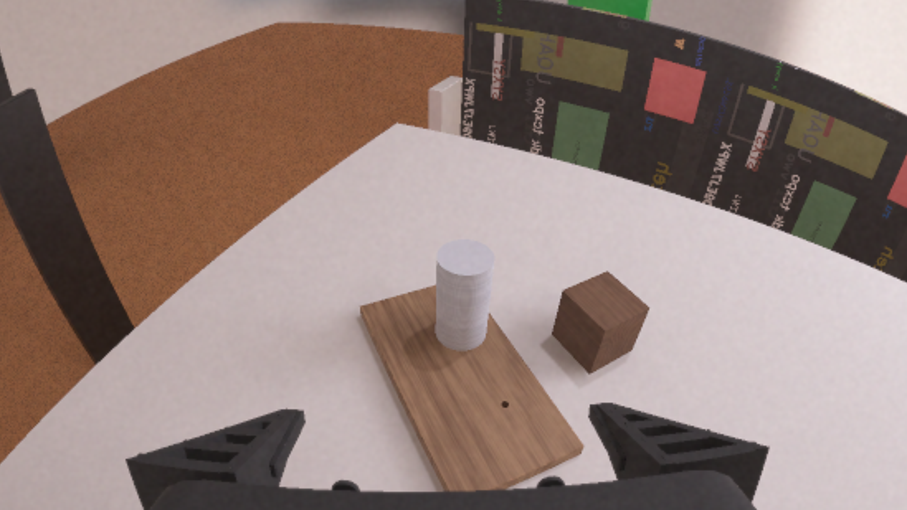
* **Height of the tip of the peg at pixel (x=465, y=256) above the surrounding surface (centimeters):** 5.8 centimeters
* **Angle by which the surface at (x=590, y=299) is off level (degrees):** 0 degrees
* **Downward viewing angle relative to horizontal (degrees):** 38 degrees
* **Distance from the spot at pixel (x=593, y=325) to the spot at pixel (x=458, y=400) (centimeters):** 8.6 centimeters
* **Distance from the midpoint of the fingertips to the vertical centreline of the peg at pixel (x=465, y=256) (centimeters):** 13.3 centimeters
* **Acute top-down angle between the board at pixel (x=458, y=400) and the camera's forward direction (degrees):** 26 degrees
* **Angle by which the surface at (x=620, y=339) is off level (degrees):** 90 degrees
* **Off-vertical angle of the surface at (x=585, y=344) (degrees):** 0 degrees
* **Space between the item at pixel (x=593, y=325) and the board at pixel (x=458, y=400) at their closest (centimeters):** 3.2 centimeters
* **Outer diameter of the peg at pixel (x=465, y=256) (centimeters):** 3.1 centimeters
